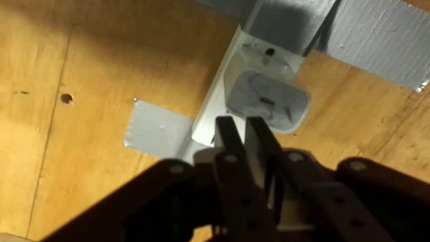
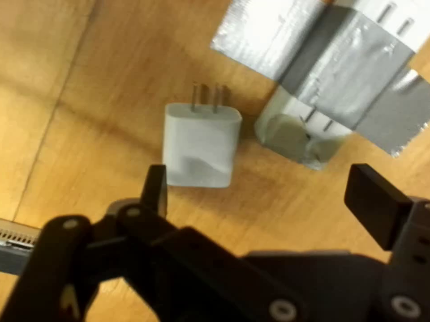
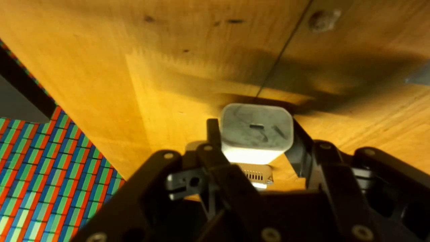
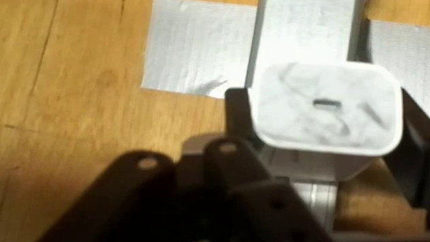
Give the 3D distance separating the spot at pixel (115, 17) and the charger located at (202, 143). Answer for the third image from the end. From the spot at pixel (115, 17) to the charger located at (202, 143) it is 79 mm.
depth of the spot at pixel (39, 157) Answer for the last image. In camera coordinates, the spot at pixel (39, 157) has a depth of 241 mm.
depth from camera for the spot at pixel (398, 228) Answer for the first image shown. The spot at pixel (398, 228) sits 111 mm from the camera.
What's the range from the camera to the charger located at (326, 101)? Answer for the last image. The charger located at (326, 101) appears at a camera distance of 139 mm.
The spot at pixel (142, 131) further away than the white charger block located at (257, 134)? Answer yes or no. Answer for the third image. yes
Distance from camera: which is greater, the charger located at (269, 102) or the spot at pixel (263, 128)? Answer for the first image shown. Depth comparison of the charger located at (269, 102) and the spot at pixel (263, 128): the farther is the charger located at (269, 102).
